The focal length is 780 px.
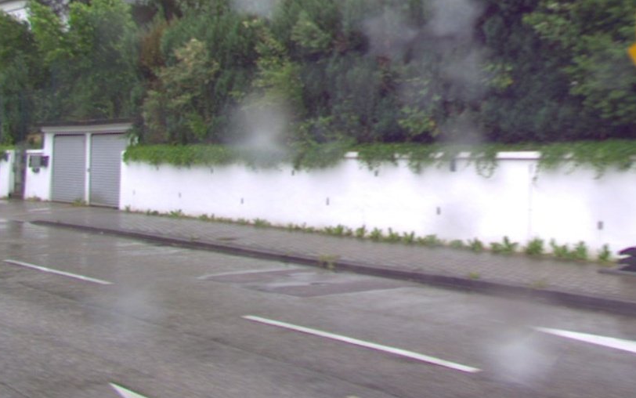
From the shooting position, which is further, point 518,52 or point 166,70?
point 166,70

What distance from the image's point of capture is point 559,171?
11.6m

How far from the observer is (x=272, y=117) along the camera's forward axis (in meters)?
17.9

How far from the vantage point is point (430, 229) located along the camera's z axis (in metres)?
13.8

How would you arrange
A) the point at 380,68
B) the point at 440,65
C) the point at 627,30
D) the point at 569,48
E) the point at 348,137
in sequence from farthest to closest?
the point at 348,137, the point at 380,68, the point at 440,65, the point at 569,48, the point at 627,30

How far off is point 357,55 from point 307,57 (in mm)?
1630

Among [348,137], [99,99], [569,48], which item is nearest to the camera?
[569,48]

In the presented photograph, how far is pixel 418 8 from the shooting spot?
555 inches

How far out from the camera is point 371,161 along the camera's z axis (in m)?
15.0

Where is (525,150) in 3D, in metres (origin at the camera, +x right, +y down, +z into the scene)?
(3.27, -0.73, 12.01)

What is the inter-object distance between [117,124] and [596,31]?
16762 millimetres

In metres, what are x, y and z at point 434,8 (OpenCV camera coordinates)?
(2.08, -3.31, 13.66)

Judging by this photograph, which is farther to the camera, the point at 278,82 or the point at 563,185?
the point at 278,82

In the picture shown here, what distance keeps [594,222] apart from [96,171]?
17665 mm

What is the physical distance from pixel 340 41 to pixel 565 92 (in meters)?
5.76

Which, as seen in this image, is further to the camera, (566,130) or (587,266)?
(566,130)

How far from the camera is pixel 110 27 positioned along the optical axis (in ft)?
96.6

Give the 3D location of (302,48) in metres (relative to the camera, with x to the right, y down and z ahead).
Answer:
(-0.29, -3.17, 17.02)

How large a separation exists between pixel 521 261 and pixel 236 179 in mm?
8325

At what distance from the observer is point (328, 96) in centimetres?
1667

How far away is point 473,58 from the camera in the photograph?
1334 cm

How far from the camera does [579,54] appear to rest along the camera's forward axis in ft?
36.3

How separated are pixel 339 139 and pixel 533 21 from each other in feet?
16.9
